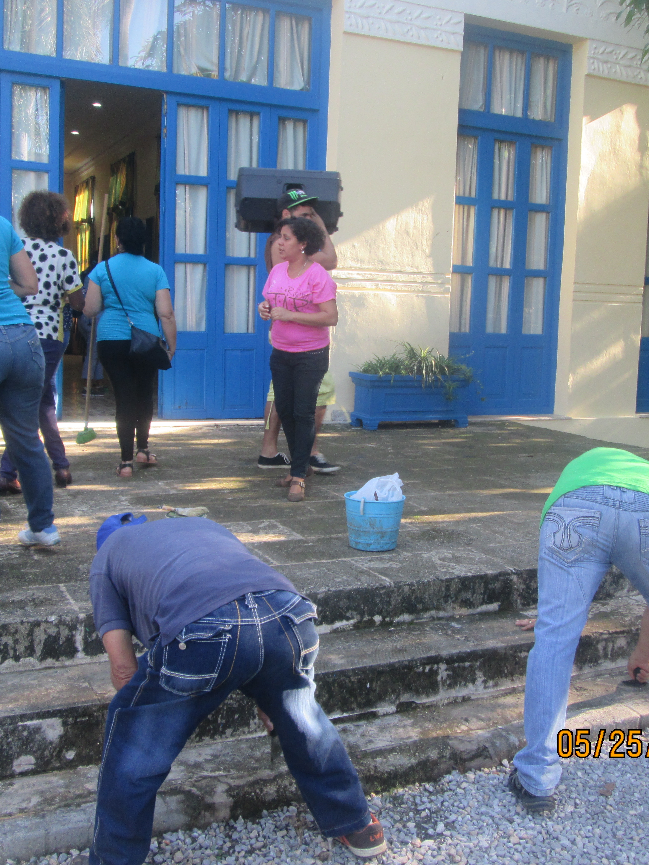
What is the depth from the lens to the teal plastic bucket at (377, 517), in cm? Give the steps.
Edges: (356, 491), (356, 549)
True size across the view ≈ 26.3 cm
Size in pixels = 549 - 491 = 58 px
Focal length ≈ 880 px
Depth = focal length × true size / size in pixels = 880 × 26.3 / 58 = 399.0 cm
